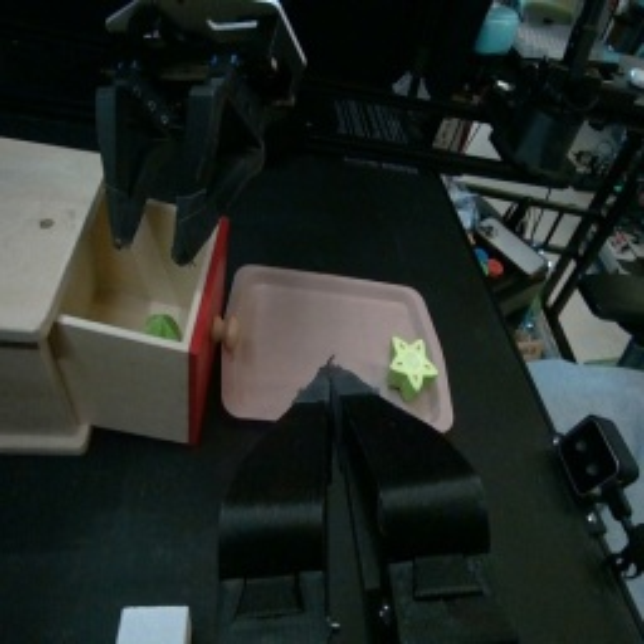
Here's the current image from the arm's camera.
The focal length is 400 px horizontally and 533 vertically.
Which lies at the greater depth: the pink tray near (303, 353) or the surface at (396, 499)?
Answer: The pink tray near (303, 353).
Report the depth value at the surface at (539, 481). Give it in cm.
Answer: 37 cm.
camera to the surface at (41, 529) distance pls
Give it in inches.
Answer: 11 in.
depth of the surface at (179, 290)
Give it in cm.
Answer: 37 cm.
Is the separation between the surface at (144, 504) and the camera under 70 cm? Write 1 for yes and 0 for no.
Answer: 1
